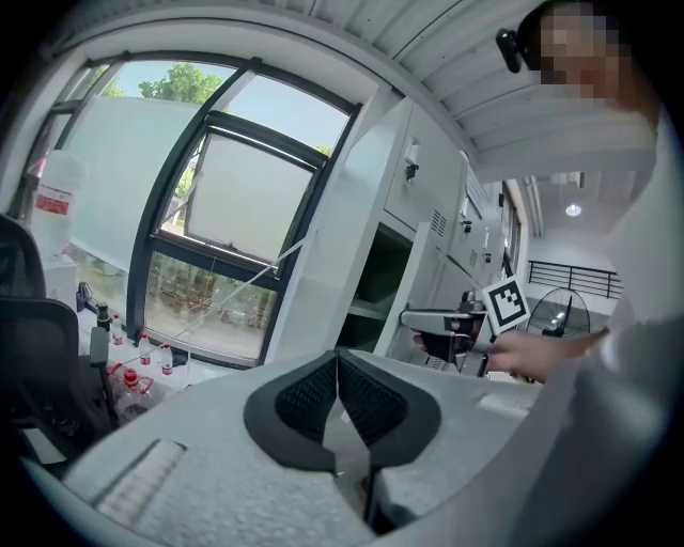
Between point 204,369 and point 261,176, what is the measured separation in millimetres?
1312

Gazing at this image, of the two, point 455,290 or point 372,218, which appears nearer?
point 372,218

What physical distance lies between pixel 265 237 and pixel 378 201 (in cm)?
86.7

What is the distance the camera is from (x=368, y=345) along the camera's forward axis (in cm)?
62.0

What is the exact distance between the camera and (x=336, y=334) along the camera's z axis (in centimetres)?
33.9

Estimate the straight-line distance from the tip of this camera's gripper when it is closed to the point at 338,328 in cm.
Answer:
24.1

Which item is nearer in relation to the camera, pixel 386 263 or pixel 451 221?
pixel 451 221

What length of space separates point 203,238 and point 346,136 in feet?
3.926

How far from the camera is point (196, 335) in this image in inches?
33.80

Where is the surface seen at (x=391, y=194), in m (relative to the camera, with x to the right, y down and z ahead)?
(0.122, -0.185, 0.356)

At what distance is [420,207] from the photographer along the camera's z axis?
0.399 metres

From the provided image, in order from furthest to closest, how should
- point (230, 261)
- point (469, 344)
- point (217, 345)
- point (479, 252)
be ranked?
point (217, 345) → point (230, 261) → point (479, 252) → point (469, 344)

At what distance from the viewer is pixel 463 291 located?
551mm

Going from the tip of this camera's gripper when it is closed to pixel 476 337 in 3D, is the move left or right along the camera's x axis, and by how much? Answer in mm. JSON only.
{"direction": "right", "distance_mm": 185}

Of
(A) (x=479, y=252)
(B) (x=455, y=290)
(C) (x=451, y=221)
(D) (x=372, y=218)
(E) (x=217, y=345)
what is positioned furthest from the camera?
(E) (x=217, y=345)

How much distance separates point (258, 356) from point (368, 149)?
52.67 inches

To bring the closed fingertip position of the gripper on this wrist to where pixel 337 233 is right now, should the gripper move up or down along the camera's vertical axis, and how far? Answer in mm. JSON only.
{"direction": "up", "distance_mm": 169}

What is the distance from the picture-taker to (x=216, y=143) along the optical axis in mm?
747

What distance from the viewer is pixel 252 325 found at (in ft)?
3.295

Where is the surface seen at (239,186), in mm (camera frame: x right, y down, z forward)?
(-652, -553, 873)

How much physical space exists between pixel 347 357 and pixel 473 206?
76.0cm

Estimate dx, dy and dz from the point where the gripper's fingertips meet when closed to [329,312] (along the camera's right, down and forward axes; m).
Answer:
(-0.033, 0.038, 0.244)

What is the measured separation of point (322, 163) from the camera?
0.943 meters

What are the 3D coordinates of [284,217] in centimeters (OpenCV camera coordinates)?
(-37.2, -36.3, 101.1)

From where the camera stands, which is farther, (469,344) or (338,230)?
(338,230)

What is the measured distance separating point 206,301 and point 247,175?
0.874 meters

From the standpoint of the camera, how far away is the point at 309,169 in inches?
39.04
